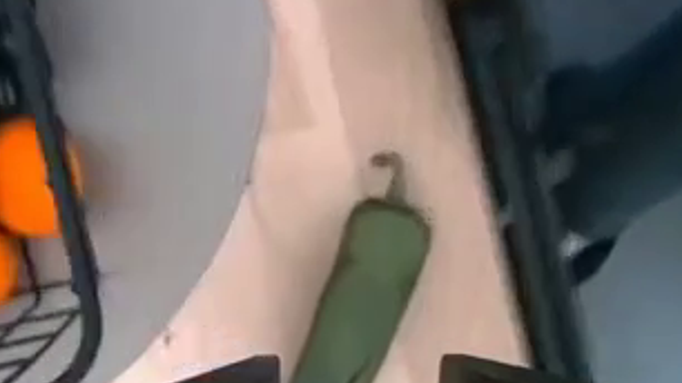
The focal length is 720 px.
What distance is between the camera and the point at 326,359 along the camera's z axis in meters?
0.305

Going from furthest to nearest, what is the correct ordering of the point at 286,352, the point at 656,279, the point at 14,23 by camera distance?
the point at 656,279
the point at 286,352
the point at 14,23

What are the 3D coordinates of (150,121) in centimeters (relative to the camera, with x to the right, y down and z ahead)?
(-8.6, -3.1, 32.4)

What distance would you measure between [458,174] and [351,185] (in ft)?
0.162

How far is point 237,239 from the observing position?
1.064 feet

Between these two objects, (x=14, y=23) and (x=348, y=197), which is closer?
(x=14, y=23)

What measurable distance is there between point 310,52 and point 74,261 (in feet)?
0.581

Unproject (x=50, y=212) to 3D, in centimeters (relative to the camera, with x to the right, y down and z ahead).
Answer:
(-11.6, 0.8, 28.0)

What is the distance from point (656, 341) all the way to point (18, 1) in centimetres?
38.8

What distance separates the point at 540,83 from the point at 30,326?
0.249m

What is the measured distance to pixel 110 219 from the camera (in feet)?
1.045

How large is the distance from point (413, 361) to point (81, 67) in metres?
0.200

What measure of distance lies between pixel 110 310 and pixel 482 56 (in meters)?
0.200

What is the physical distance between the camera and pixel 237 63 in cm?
32.9

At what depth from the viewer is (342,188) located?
33.1cm

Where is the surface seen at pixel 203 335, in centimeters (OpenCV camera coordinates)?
(-6.2, 6.5, 31.8)

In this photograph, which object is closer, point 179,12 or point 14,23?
point 14,23

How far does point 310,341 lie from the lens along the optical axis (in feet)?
1.020

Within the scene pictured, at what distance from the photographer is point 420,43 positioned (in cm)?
34.1

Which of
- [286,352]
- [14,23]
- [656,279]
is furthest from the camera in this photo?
[656,279]

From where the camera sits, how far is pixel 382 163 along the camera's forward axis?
0.334 m

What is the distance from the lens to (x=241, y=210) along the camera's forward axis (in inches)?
12.83
